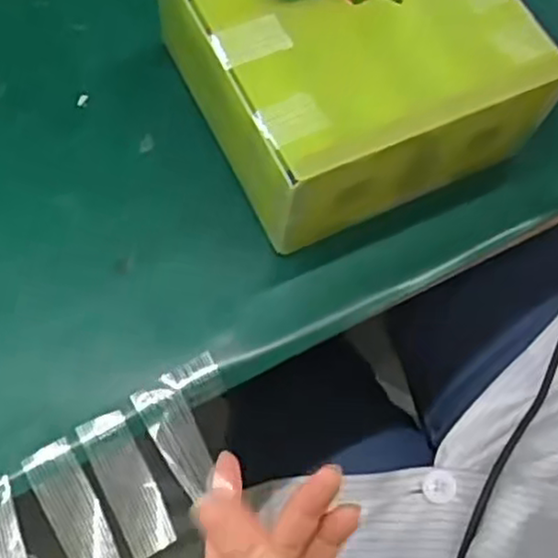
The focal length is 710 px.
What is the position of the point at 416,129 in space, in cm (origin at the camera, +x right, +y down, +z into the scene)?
(5.6, -6.1, 29.0)

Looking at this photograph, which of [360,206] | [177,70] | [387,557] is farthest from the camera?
[387,557]

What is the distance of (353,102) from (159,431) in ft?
0.534

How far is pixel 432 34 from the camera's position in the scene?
311 mm

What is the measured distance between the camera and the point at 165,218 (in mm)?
349

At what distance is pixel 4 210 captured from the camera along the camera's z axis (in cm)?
34.5

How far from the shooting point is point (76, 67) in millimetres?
369

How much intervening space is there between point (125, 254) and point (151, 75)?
0.105 metres

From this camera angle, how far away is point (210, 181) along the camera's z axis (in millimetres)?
354

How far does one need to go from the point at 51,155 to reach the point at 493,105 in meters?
0.216

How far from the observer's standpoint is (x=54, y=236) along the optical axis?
343 mm

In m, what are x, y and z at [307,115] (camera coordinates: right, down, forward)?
(0.012, -0.067, 0.288)

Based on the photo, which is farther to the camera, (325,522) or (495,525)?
(495,525)

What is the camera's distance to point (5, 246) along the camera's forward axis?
0.338 m

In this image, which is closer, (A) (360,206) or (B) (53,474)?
(B) (53,474)

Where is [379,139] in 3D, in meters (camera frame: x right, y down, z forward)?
(0.041, -0.057, 0.287)

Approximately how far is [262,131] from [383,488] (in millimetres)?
267

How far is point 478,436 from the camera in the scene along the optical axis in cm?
45.5

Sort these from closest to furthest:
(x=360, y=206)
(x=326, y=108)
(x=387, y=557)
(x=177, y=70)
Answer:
(x=326, y=108) → (x=360, y=206) → (x=177, y=70) → (x=387, y=557)

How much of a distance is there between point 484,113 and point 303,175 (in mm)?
87

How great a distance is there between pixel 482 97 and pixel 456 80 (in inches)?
0.52

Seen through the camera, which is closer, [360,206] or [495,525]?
[360,206]

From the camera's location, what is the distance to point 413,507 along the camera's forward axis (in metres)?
0.448
